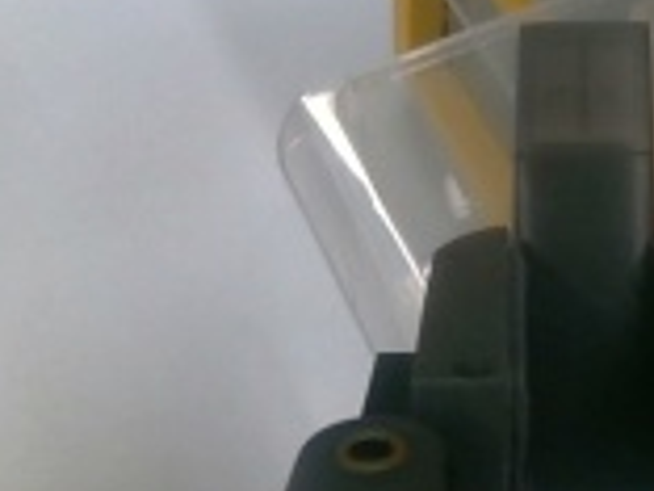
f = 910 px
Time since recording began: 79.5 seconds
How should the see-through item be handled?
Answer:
Hold it gently, without squeezing hard, so that it doesn't crack or bend.
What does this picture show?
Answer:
A clear, shiny plastic object with something yellow behind it sits beside dark gripper parts, against a plain pale grey background.
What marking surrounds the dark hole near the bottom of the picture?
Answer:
A brownish ring
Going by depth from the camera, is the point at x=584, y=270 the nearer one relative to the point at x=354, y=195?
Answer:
yes
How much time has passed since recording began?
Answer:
79.5 seconds have passed since recording began.
